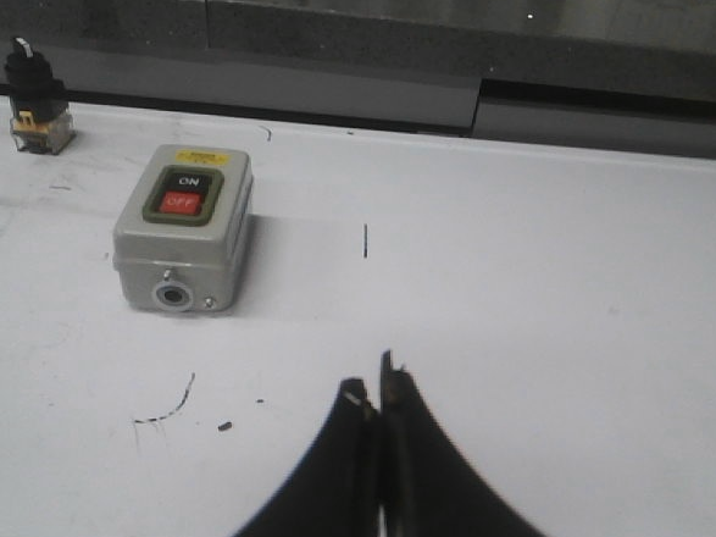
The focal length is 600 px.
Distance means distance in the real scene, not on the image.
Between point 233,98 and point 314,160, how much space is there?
102mm

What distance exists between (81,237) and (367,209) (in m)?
0.185

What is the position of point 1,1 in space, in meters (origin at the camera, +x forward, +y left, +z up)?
(0.452, 0.266, 0.199)

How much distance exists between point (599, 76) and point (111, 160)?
38.3 cm

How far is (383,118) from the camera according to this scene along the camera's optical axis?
528 millimetres

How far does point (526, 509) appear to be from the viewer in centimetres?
25.5

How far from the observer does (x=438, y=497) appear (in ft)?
0.239

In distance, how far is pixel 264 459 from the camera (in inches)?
10.31

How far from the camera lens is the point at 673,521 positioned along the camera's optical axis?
0.841 ft

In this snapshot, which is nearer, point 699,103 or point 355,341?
point 355,341

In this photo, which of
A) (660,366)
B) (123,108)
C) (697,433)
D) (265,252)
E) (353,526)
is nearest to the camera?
(353,526)

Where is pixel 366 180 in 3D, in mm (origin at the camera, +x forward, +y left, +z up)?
(457, -7, 68)

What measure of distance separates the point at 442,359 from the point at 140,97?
360 millimetres

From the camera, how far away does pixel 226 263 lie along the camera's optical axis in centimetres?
30.8

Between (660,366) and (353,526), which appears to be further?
(660,366)

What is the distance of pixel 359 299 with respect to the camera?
0.349m

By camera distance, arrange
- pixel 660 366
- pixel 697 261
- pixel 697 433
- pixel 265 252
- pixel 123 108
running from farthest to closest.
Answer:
1. pixel 123 108
2. pixel 697 261
3. pixel 265 252
4. pixel 660 366
5. pixel 697 433

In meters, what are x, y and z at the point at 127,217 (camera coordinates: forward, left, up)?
(0.303, 0.115, 0.025)

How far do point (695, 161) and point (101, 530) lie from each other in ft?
1.750

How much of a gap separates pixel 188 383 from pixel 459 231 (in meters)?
0.212

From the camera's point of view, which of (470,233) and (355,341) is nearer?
(355,341)

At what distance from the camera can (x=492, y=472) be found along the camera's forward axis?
26.7 centimetres

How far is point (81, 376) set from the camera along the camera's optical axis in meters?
0.287
